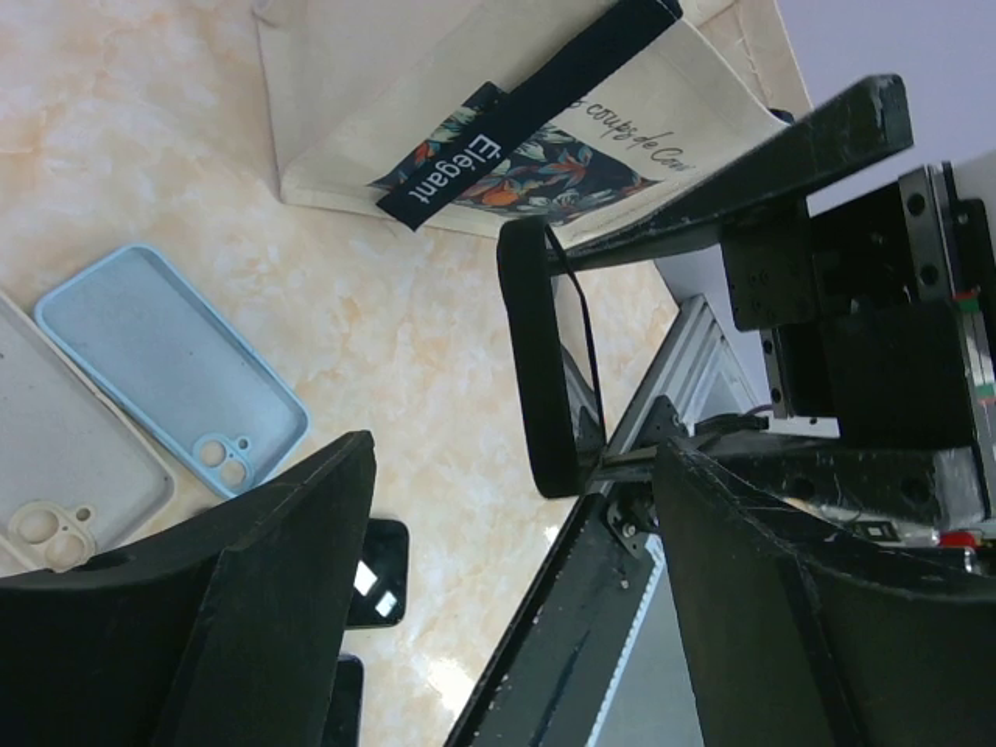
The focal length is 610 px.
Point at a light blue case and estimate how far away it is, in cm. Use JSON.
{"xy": [129, 319], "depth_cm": 33.8}
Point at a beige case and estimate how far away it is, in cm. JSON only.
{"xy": [84, 478], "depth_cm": 30.9}
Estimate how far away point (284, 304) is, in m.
0.41
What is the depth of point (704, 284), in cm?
86.3
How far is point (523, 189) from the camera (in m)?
0.47
